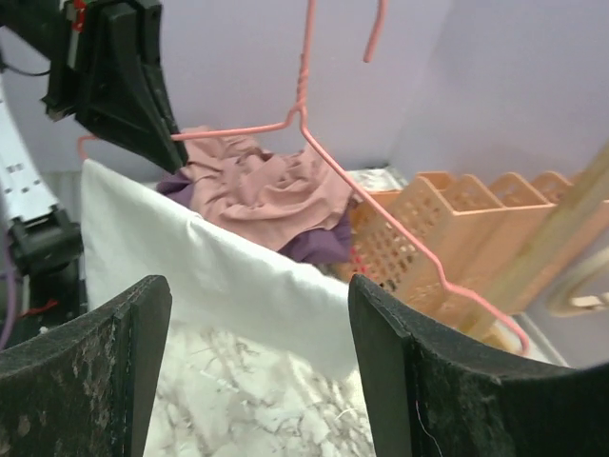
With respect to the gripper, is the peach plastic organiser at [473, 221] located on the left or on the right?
It's right for the peach plastic organiser at [473, 221].
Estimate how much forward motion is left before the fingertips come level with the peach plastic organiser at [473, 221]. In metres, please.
It's 0.245 m.
